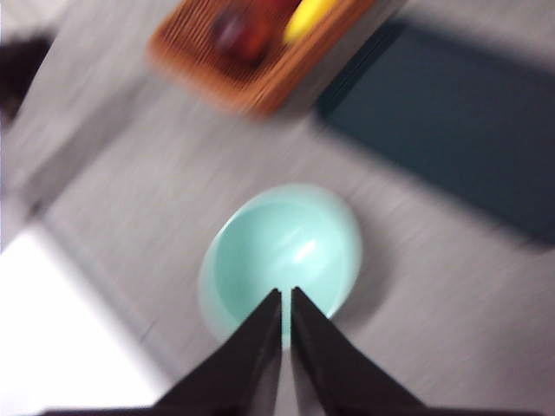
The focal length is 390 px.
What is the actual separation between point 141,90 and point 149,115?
0.166 ft

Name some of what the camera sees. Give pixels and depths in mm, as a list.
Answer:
- teal bowl [282,261]: 350 mm

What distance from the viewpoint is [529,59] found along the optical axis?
37.9 cm

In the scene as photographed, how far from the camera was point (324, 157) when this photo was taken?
398mm

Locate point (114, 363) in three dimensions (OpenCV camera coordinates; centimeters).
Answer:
(-15.5, 14.3, 35.9)

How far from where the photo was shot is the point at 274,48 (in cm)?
47.3

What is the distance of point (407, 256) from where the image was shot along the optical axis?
33.1cm

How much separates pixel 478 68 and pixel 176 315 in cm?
37.9

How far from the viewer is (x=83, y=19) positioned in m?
0.64

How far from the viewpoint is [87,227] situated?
1.452ft

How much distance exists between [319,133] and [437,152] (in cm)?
11.9

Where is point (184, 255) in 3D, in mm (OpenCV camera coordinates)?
(-100, 49, 392)

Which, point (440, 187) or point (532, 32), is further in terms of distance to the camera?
point (532, 32)

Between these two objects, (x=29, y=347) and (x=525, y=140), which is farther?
(x=29, y=347)

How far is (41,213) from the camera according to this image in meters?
0.47

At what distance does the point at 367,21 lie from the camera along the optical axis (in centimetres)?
46.2

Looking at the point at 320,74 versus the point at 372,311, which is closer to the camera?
the point at 372,311

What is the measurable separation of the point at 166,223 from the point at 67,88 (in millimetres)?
310
